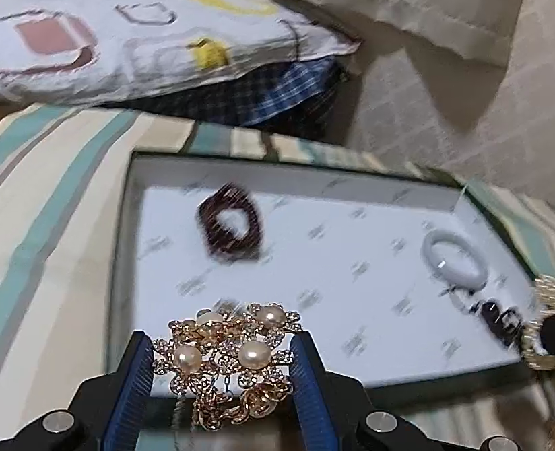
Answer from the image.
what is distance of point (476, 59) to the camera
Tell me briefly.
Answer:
That's 822mm.
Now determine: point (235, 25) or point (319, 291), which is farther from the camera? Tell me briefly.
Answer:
That would be point (235, 25).
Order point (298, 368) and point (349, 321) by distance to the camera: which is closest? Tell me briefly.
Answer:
Point (298, 368) sits closer.
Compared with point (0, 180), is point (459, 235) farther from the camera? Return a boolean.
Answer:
True
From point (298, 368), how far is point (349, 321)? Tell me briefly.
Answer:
Around 164mm.
